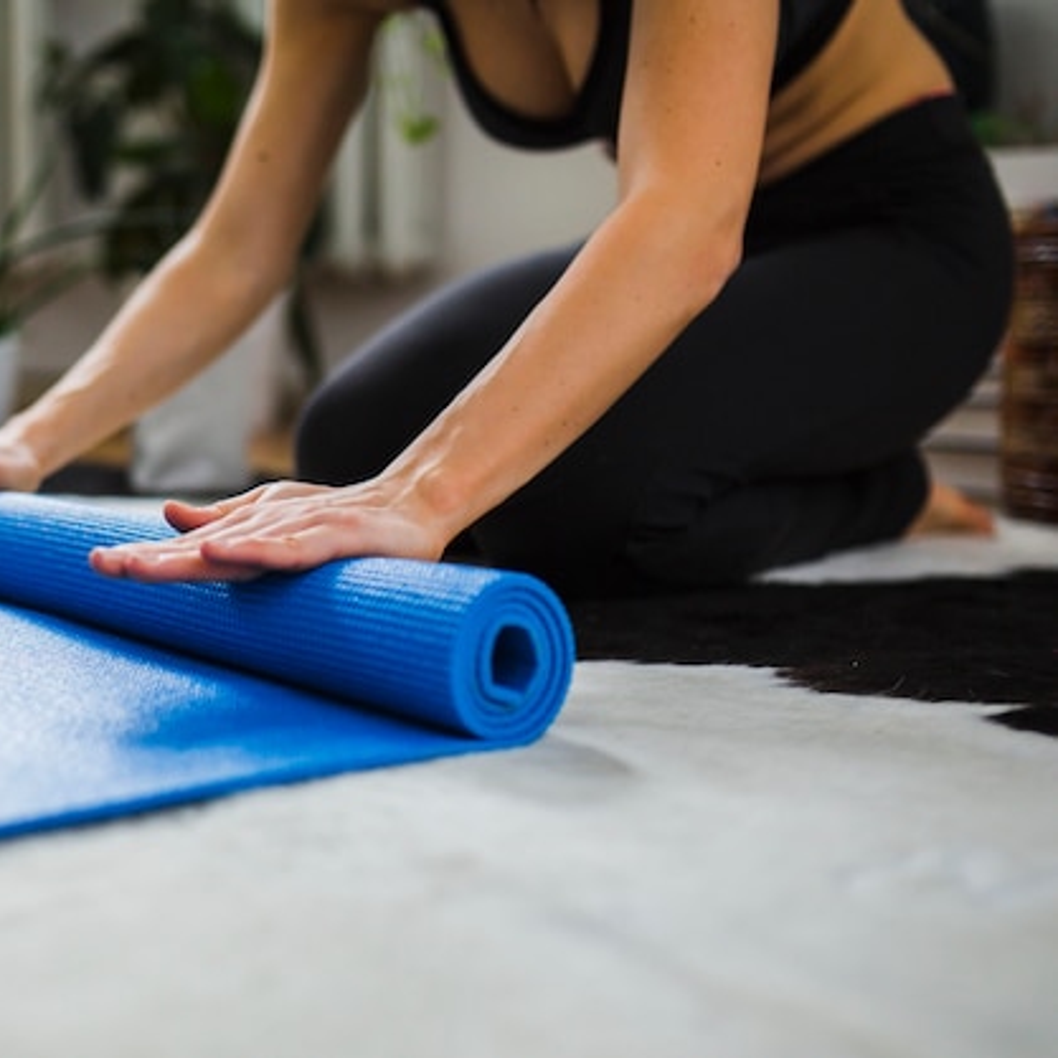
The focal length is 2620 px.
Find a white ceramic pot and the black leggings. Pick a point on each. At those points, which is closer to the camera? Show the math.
White ceramic pot: pixel (211, 419), depth ≈ 232.7 cm
Black leggings: pixel (734, 379), depth ≈ 164.7 cm
Comparison: 164.7 < 232.7
Closer: black leggings
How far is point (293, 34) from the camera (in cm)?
172.6
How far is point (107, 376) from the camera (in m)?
1.686
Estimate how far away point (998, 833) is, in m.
1.190
